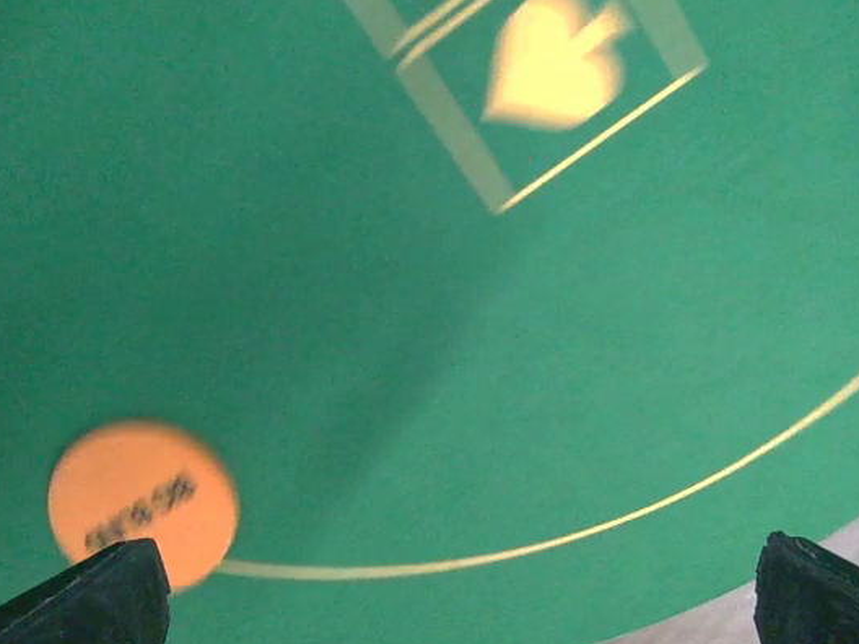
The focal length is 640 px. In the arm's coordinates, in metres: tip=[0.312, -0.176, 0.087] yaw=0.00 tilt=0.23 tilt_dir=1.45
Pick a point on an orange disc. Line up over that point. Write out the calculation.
Orange disc: pixel (134, 480)
Going straight down, the gripper lands at: (452, 414)
Error right in the image ≈ -0.084 m
Error up in the image ≈ -0.016 m
Image right, in the arm's axes = (cos(yaw), sin(yaw)) = (cos(0.00), sin(0.00)) = (1.000, 0.000)
Image up, in the arm's axes = (-sin(yaw), cos(yaw)) = (0.000, 1.000)
Move = error right * image right + error up * image up = -0.084 * (1.000, 0.000) + (-0.016) * (0.000, 1.000) = (-0.084, -0.016) m
Target = tip + move = (0.312, -0.176) + (-0.084, -0.016) = (0.228, -0.192) m
Distance to move = sqrt((-0.084)^2 + (-0.016)^2) = 0.086 m
Lined up before moving (within 0.02 m)? 0.086 >= 0.02, so no
